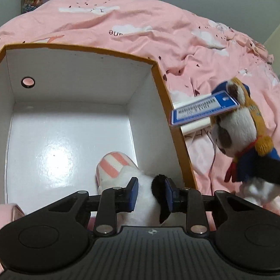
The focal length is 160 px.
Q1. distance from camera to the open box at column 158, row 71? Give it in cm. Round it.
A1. About 20 cm.

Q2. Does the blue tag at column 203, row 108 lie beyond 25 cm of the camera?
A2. No.

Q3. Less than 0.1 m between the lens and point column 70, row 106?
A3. No.

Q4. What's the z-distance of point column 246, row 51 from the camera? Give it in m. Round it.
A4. About 0.75 m.

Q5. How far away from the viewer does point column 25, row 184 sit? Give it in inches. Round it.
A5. About 7 in.

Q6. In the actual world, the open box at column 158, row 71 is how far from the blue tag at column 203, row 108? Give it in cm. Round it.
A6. About 11 cm.

